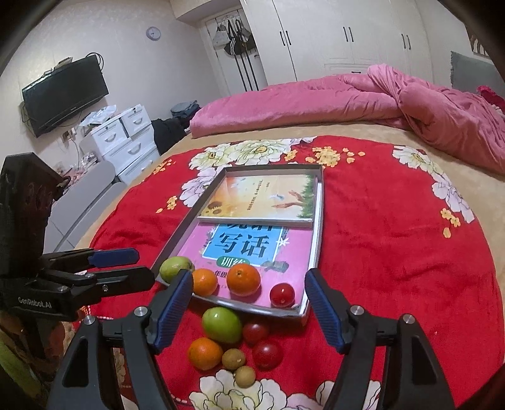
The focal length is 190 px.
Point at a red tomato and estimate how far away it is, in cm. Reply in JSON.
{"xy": [282, 295], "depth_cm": 19.6}
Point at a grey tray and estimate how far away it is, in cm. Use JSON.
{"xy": [319, 240], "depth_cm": 23.2}
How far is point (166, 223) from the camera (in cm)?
37.9
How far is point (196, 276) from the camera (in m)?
0.235
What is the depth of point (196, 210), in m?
0.364
